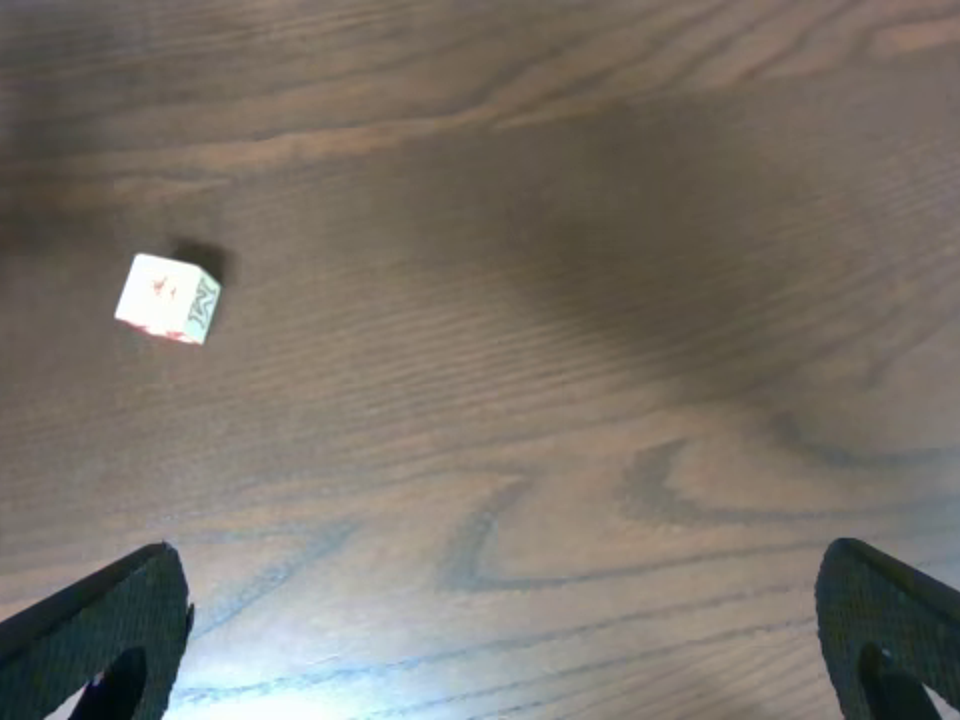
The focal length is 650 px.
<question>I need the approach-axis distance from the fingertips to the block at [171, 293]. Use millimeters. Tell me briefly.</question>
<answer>Approx. 197mm.</answer>
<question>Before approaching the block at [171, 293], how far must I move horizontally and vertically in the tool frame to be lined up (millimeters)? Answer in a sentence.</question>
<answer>It's 142mm to the left and 21mm down in the gripper's frame.</answer>
